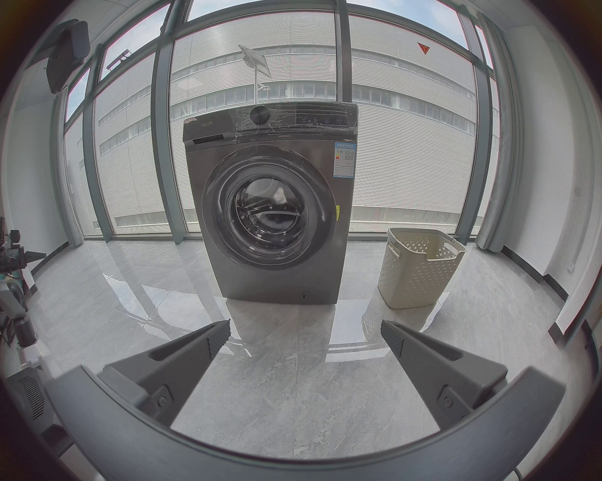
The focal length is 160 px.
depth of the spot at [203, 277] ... 93 cm
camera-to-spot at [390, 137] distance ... 103 cm
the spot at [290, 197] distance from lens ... 55 cm
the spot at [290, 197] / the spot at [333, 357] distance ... 62 cm
